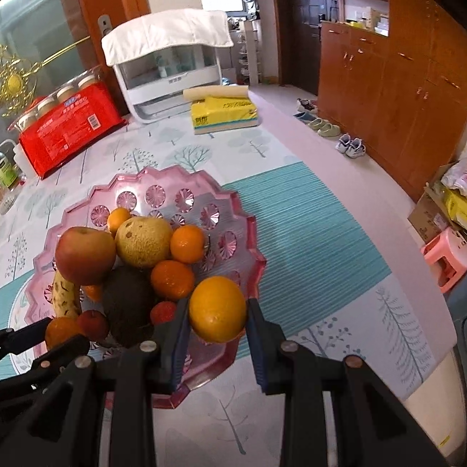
Input: Horizontally in the photo, is the path from the smooth orange at [217, 309] to the red apple to the right or to the left?
Output: Left
Input: Moving the pink scalloped plate at [253, 230] toward the red apple: is that a move to the left or to the right in this view?
Output: Left
Input: The smooth orange at [217, 309] stays where it is. Does the pink scalloped plate at [253, 230] need to move up or down in the image to get there?
Output: Down
Input: In the robot's view, is the smooth orange at [217, 309] narrower than 59mm? Return a boolean.
Output: True
Input: Camera-relative depth: does the smooth orange at [217, 309] move closer or farther to get to the pink scalloped plate at [253, 230]?
Output: Farther
